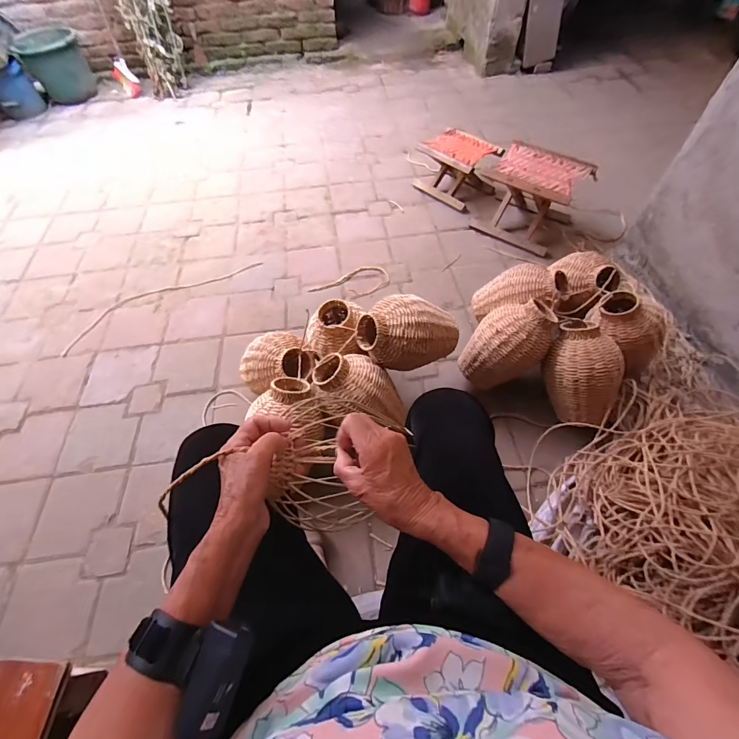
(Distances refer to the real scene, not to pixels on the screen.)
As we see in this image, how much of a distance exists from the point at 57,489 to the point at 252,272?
34.80 inches

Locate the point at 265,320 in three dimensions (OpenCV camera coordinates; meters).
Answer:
(-0.362, -0.170, 1.248)

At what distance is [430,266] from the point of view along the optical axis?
4.549 feet

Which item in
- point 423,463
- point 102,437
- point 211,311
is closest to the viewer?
point 423,463

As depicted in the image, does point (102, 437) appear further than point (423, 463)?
Yes

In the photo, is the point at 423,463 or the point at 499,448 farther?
the point at 499,448

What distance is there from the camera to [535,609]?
1.022 feet

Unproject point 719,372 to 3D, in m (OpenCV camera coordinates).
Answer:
(1.054, 0.010, 1.086)

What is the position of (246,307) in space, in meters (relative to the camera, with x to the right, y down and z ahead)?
(-0.435, -0.220, 1.280)

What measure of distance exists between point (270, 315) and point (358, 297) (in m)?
0.316

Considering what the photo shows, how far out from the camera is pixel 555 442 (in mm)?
1160

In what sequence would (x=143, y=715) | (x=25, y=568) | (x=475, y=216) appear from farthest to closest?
(x=475, y=216), (x=25, y=568), (x=143, y=715)

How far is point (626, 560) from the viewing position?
0.782m

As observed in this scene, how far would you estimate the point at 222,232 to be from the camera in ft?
5.018

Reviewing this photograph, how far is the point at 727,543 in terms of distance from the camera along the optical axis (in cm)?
63.8

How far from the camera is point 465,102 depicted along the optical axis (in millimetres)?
2140

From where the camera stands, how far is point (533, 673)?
274mm

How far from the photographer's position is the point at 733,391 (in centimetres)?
105.6

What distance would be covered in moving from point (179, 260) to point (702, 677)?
5.447ft

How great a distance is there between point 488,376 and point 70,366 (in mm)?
1273

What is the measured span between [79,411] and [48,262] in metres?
0.805

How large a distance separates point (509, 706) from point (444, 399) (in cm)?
33.2
